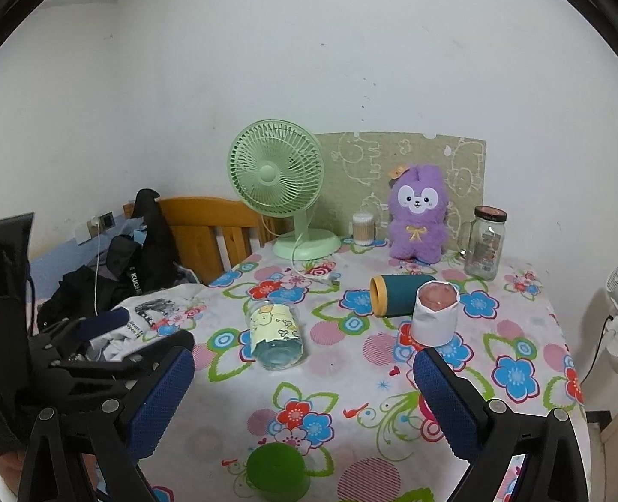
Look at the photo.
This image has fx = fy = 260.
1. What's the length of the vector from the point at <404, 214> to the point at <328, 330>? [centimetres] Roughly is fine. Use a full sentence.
The point at <404, 214> and the point at <328, 330> sit about 31 centimetres from each other.
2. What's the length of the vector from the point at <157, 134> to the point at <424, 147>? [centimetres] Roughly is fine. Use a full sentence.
The point at <157, 134> and the point at <424, 147> sit about 98 centimetres from each other.
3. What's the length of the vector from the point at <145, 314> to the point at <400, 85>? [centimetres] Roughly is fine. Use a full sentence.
The point at <145, 314> and the point at <400, 85> sit about 84 centimetres from each other.
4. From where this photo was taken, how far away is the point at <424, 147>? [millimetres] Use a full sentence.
Along the camera's viewing axis, the point at <424, 147> is 546 millimetres out.
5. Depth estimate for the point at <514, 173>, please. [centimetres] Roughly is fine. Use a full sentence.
The distance from the camera to the point at <514, 173> is 46 centimetres.
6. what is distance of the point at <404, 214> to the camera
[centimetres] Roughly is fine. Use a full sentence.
The point at <404, 214> is at a depth of 54 centimetres.
